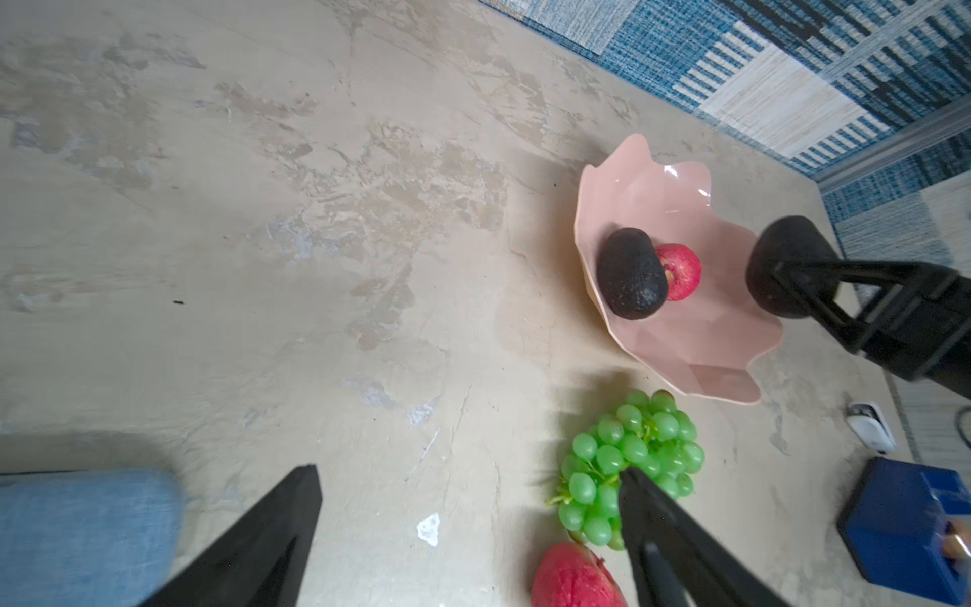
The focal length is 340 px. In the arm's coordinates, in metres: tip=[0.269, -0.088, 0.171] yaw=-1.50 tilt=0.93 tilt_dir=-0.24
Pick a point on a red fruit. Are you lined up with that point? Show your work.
Red fruit: pixel (679, 260)
Spot straight below the gripper: (375, 466)
Gap right in the image ~ 0.264 m
Gap up in the image ~ 0.165 m
Image right, in the arm's axes = (cos(yaw), sin(yaw)) = (cos(-1.50), sin(-1.50)) = (0.071, -0.997)
Image up, in the arm's axes = (-sin(yaw), cos(yaw)) = (0.997, 0.071)
Move = gap right * image right + gap up * image up = 0.264 * (0.071, -0.997) + 0.165 * (0.997, 0.071) = (0.183, -0.251) m
Target = tip + move = (0.269, -0.088) + (0.183, -0.251) = (0.452, -0.339) m
Distance to move = sqrt(0.183**2 + (-0.251)**2) = 0.311 m
Lined up (within 0.02 m)? 0.311 >= 0.02, so no
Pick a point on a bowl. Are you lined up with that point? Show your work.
Bowl: pixel (699, 342)
Spot straight below the gripper: (375, 466)
Gap right in the image ~ 0.312 m
Gap up in the image ~ 0.100 m
Image right, in the arm's axes = (cos(yaw), sin(yaw)) = (cos(-1.50), sin(-1.50)) = (0.071, -0.997)
Image up, in the arm's axes = (-sin(yaw), cos(yaw)) = (0.997, 0.071)
Move = gap right * image right + gap up * image up = 0.312 * (0.071, -0.997) + 0.100 * (0.997, 0.071) = (0.122, -0.304) m
Target = tip + move = (0.269, -0.088) + (0.122, -0.304) = (0.391, -0.392) m
Distance to move = sqrt(0.122**2 + (-0.304)**2) = 0.328 m
Lined up (within 0.02 m)? 0.328 >= 0.02, so no
